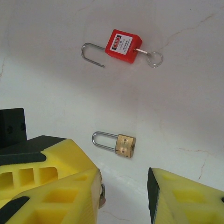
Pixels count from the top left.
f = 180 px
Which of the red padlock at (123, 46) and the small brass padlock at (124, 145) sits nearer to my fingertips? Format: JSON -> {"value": "small brass padlock"}
